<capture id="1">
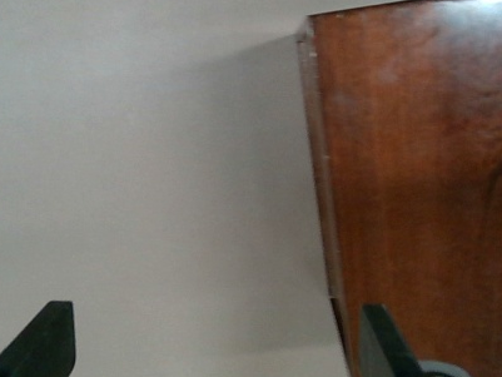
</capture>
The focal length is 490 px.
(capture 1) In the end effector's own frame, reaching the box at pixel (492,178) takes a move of 0.21 metres to the right, 0.02 metres up and 0.22 metres forward.
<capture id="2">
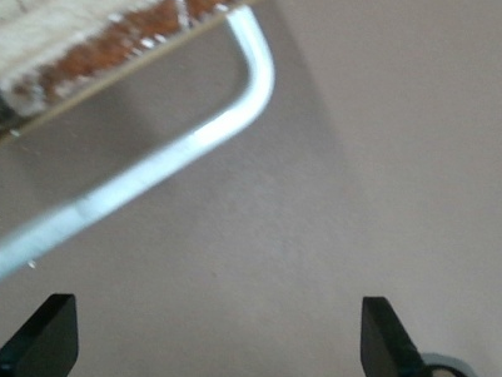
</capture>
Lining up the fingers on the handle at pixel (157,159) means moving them 0.04 metres to the left and 0.04 metres up.
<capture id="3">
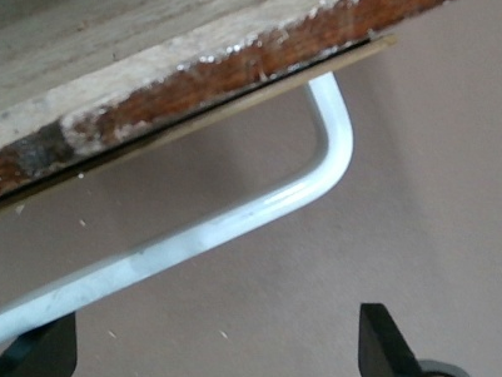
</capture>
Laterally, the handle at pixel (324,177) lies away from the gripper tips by 0.03 metres to the right.
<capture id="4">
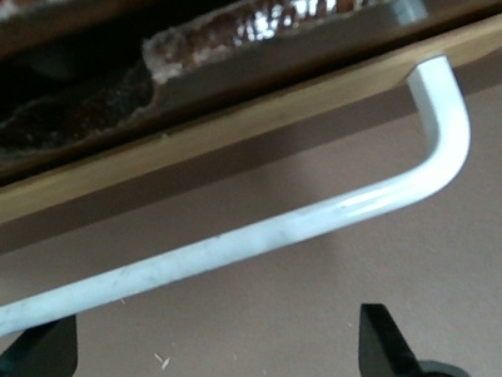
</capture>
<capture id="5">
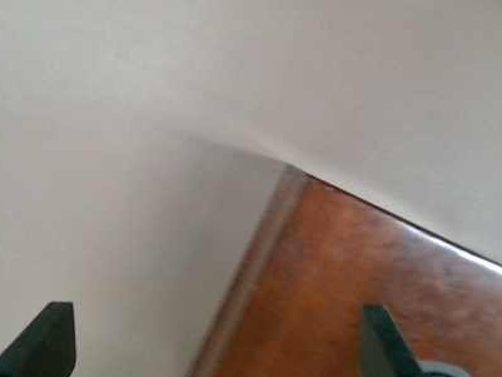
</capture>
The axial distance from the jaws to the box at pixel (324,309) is 0.26 metres.
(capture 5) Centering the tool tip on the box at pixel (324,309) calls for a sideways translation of 0.08 metres to the right.
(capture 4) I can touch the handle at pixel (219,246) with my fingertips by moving 0.00 metres to the right, 0.04 metres up and 0.04 metres back.
